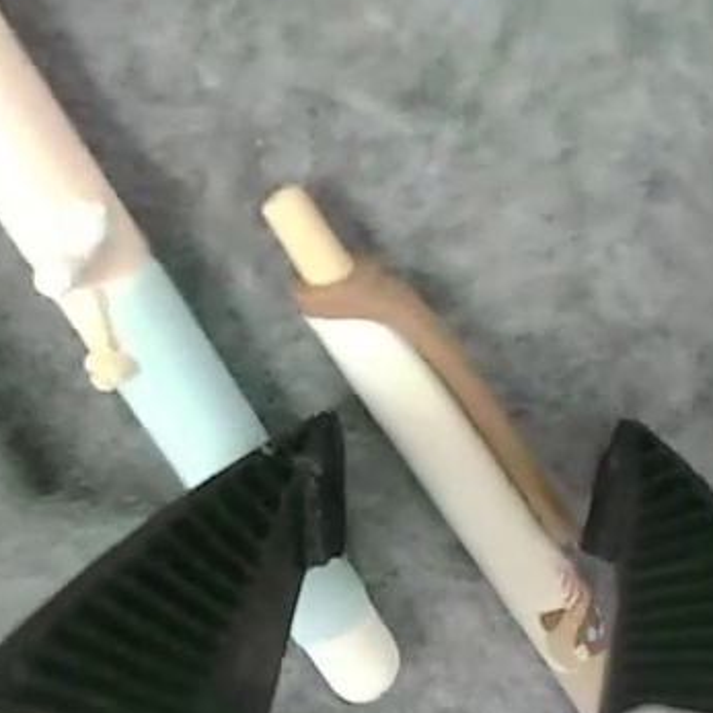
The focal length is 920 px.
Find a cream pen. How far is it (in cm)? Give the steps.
Pixel: (411, 389)
Endpoints: (413, 472), (502, 409)
Size in pixels = √((502 - 413)² + (472 - 409)²) = 109 px
True size ≈ 1.4 cm
Distance from the camera = focal length × true size / size in pixels = 920 × 1.4 / 109 = 11.8 cm
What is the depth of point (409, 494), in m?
0.128
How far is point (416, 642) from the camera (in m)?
0.139
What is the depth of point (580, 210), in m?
0.111
